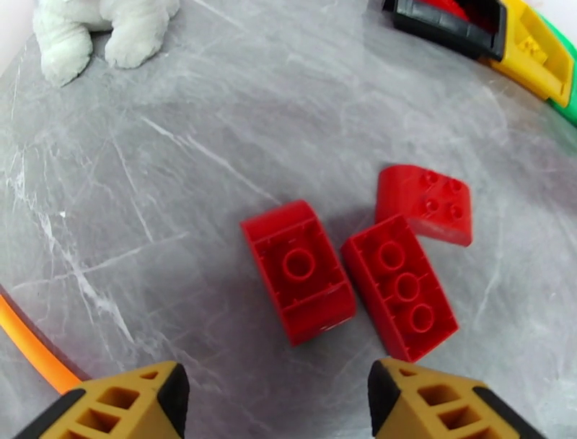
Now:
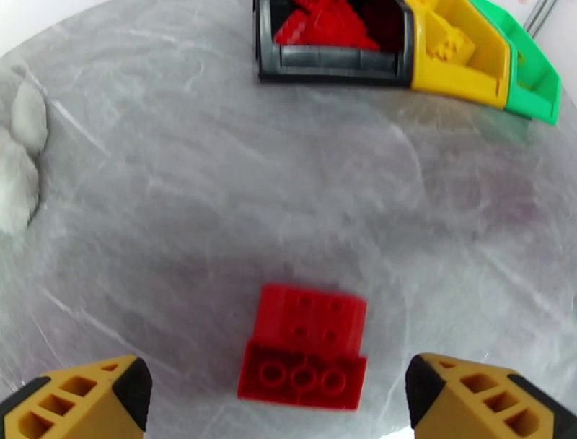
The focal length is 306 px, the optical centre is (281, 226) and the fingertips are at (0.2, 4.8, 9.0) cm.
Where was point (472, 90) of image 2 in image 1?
[544, 83]
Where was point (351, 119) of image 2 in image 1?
[456, 71]
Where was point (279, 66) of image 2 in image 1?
[410, 10]
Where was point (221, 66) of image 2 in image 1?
[353, 6]
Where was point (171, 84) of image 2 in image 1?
[309, 4]
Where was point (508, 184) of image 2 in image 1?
[566, 166]
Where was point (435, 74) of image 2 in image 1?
[520, 59]
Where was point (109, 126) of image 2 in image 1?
[249, 15]
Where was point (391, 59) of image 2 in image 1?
[489, 36]
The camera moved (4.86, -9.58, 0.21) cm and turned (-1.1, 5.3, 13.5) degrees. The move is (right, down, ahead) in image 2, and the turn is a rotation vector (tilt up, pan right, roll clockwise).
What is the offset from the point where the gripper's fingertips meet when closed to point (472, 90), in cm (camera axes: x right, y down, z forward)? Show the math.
Same point in image 1: (544, 83)
Lens distortion: too large to triangulate
Estimated depth: about 20.7 cm
Right of the camera: about 17.2 cm
Down from the camera: about -12.2 cm
Offset = (right, down, depth) - fingertips = (17.2, -12.2, 20.7) - (0.2, 4.8, 9.0) = (17.0, -17.0, 11.7) cm
Between the fingers? no
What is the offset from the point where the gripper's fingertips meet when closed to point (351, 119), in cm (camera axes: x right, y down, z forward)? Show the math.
Same point in image 1: (456, 71)
Lens distortion: too large to triangulate
Estimated depth: about 22.2 cm
Right of the camera: about 5.5 cm
Down from the camera: about -8.4 cm
Offset = (right, down, depth) - fingertips = (5.5, -8.4, 22.2) - (0.2, 4.8, 9.0) = (5.3, -13.2, 13.2) cm
Between the fingers? no
